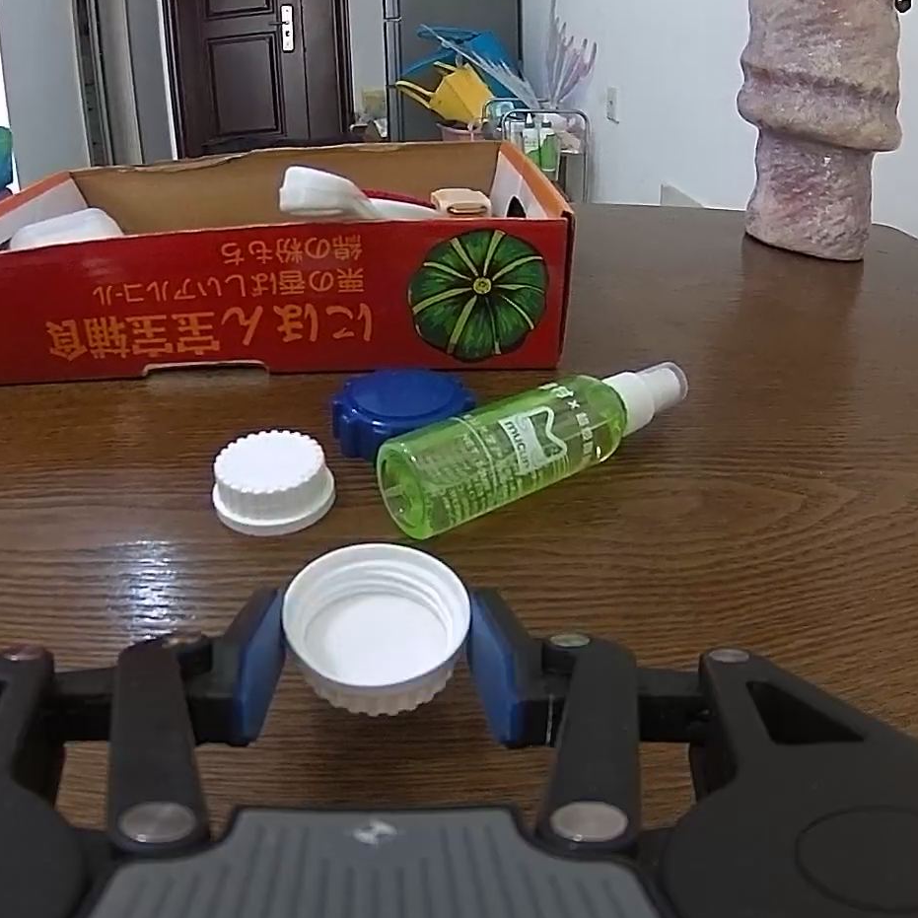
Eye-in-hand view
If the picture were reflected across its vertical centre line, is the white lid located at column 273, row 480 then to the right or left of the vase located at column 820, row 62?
right
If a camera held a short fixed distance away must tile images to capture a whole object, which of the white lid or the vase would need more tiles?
the vase
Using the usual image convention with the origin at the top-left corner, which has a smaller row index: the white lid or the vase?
the vase
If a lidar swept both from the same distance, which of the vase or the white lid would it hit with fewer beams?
the white lid
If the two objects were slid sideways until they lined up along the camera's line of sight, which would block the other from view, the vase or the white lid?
the white lid
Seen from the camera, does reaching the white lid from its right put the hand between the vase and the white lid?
yes
